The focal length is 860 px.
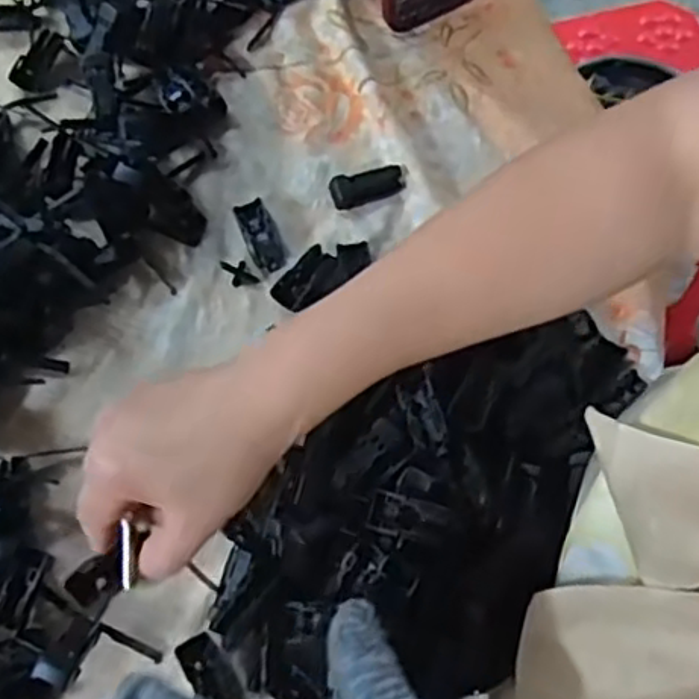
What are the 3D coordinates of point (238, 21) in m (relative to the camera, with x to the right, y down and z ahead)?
(-0.079, -0.235, 0.612)

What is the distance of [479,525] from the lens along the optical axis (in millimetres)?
448

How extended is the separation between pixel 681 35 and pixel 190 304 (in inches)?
30.70

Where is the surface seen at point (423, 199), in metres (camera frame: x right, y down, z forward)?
(0.049, -0.099, 0.565)

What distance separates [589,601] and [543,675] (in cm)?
5.5

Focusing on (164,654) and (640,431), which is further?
(164,654)

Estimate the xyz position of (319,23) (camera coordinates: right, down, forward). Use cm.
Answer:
(-2.2, -23.9, 62.5)

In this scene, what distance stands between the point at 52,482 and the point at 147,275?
142 mm

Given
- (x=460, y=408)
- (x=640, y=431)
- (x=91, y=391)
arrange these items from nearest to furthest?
1. (x=640, y=431)
2. (x=460, y=408)
3. (x=91, y=391)

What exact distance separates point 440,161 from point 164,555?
0.327m

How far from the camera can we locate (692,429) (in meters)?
0.306

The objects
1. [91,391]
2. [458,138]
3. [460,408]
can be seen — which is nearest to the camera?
[460,408]

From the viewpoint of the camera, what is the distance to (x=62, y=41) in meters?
0.608

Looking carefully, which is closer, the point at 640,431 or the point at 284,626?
the point at 640,431

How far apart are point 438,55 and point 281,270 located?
0.204 meters

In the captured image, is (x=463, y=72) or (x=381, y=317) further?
(x=463, y=72)

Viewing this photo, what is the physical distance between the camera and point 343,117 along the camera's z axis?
0.602m

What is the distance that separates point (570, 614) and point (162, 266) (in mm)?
333

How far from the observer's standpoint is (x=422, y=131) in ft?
1.935

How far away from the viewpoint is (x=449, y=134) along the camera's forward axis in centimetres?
59.1

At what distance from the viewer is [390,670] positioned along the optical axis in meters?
0.346

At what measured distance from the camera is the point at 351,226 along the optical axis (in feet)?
1.862

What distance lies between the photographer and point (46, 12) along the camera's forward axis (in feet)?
2.055
